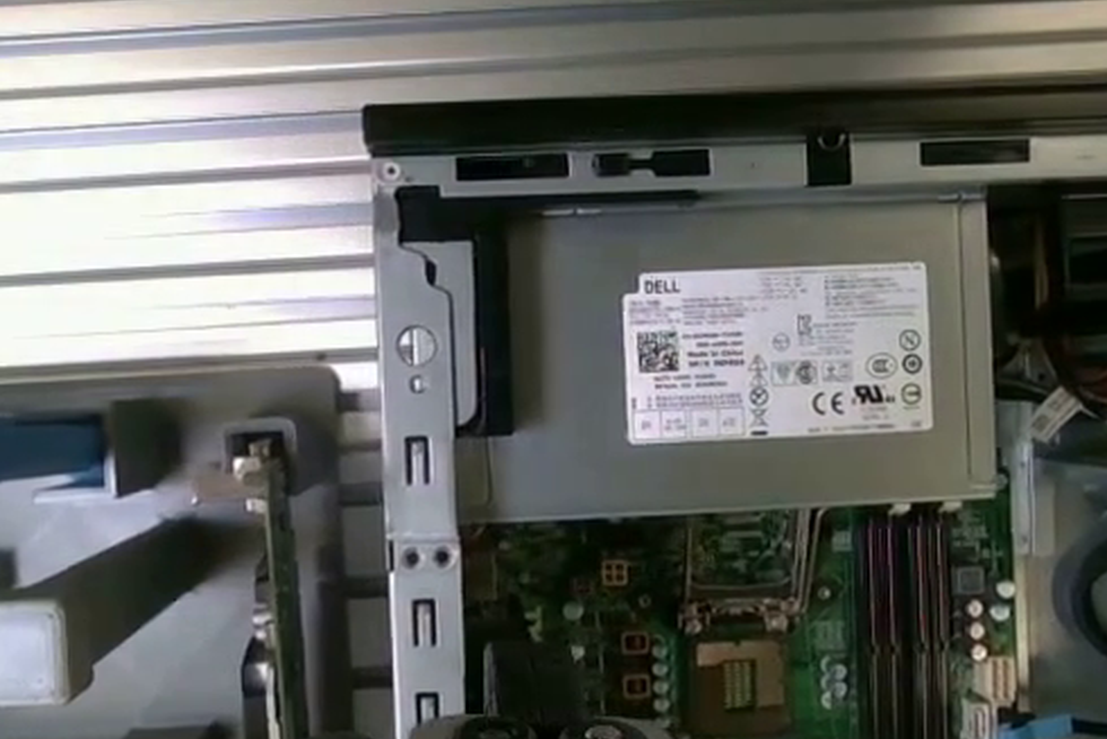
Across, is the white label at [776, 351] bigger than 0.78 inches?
Yes
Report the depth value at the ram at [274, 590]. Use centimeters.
29.7 centimeters
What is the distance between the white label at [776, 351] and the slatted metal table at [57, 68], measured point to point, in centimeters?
32.0 centimeters
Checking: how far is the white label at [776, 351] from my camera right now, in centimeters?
22.4 centimeters
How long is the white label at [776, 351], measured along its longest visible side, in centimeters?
7.7 centimeters
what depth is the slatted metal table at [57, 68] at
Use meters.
0.376 meters
